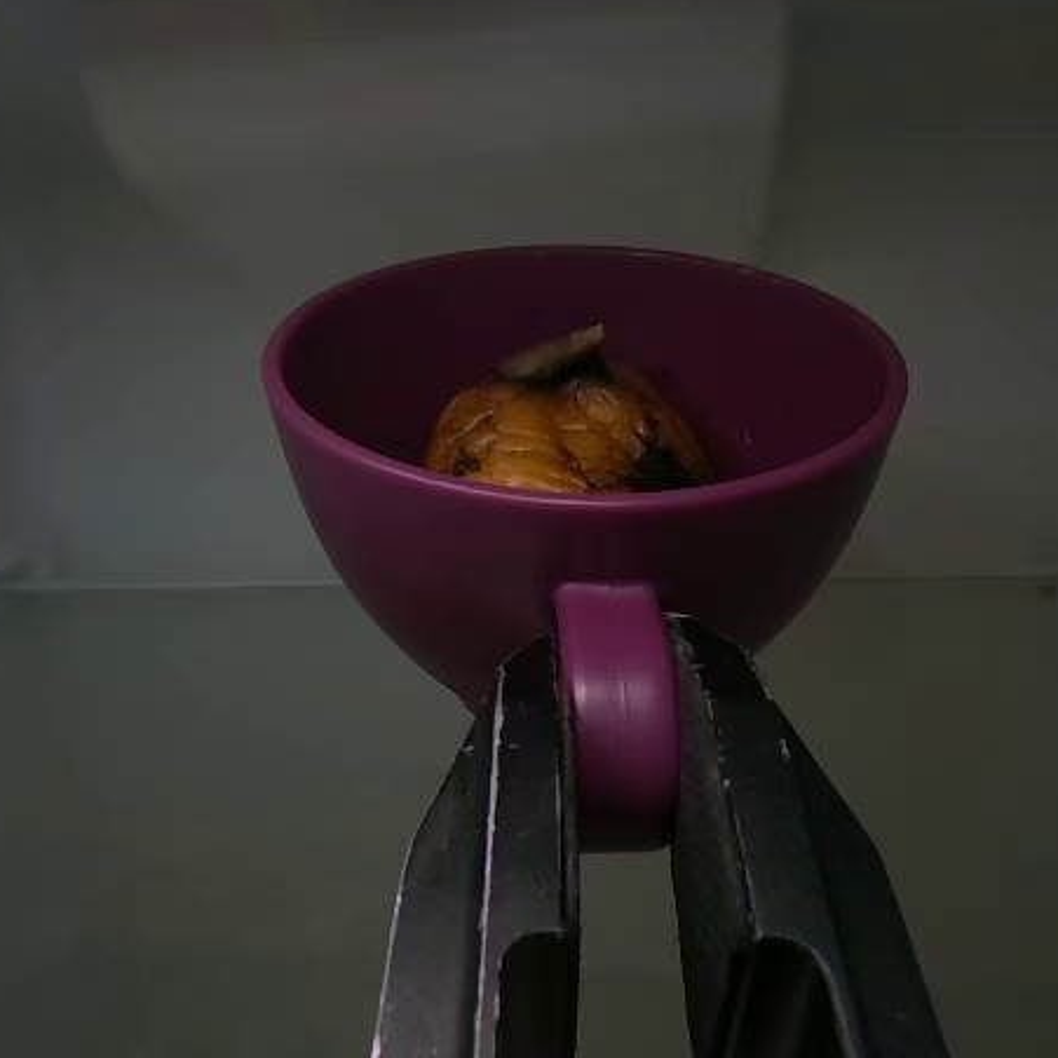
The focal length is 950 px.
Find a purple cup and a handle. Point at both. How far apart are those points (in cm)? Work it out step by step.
Purple cup: at (465, 566), depth ≈ 11.1 cm
Handle: at (611, 625), depth ≈ 9.8 cm
Gap in the image plane ≈ 1.7 cm
Depth gap = 11.1 - 9.8 = 1.3 cm
Total distance = √(gap in the image plane² + depth gap²) = √(1.7² + 1.3²) = 2.1 cm
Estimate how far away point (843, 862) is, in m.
0.071
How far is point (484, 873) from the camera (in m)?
0.069
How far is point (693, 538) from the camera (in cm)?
10.8
